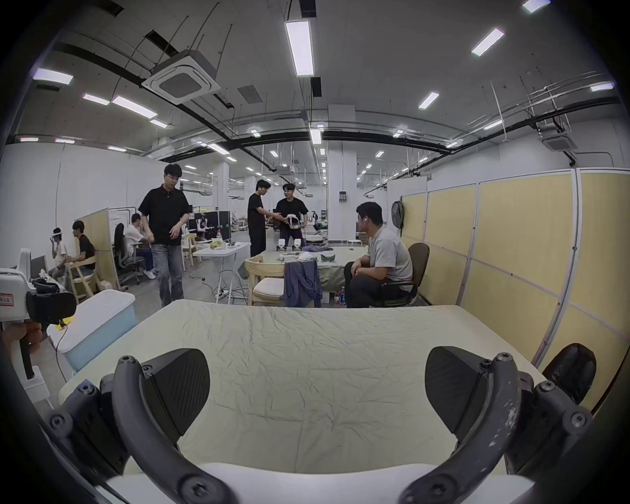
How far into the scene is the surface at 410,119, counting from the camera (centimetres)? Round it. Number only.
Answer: 592
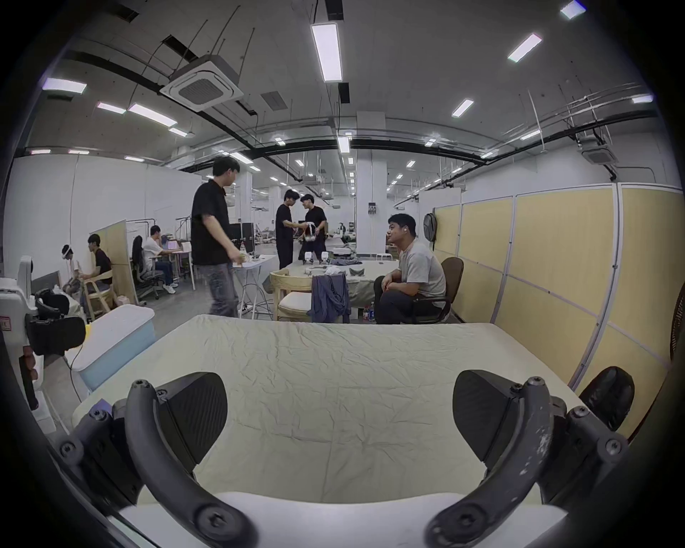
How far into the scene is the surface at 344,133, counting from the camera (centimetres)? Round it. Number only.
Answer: 563
